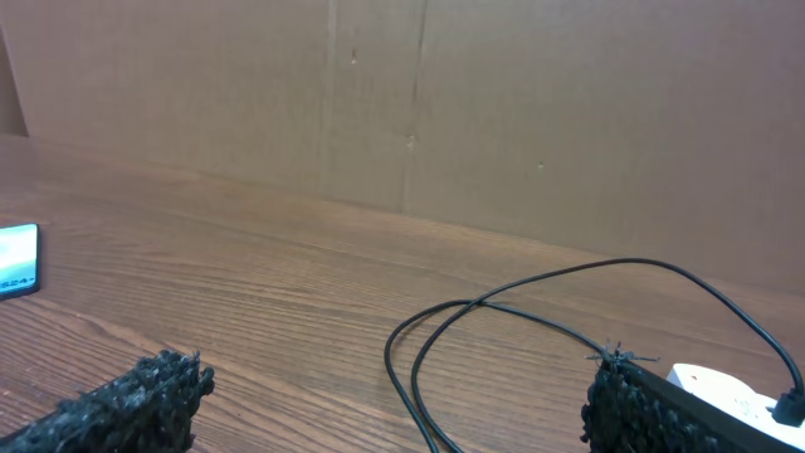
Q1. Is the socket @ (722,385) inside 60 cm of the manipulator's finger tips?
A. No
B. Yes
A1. B

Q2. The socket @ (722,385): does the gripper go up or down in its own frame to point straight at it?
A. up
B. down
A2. B

